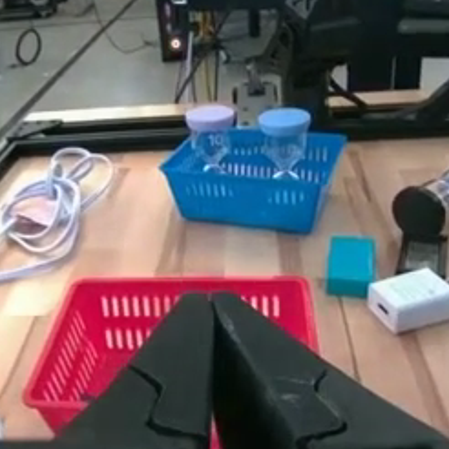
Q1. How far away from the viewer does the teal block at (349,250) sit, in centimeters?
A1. The teal block at (349,250) is at a depth of 46.7 cm.

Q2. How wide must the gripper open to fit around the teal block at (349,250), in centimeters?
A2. To grasp the teal block at (349,250), the gripper must open about 3.5 cm.

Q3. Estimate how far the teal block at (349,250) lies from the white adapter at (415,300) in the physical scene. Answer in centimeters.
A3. The white adapter at (415,300) and the teal block at (349,250) sit about 8.0 cm from each other.

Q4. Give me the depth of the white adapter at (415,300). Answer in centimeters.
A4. The depth of the white adapter at (415,300) is 39.5 cm.

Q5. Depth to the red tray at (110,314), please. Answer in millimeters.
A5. Relative to the camera, the red tray at (110,314) sits at a depth of 398 mm.

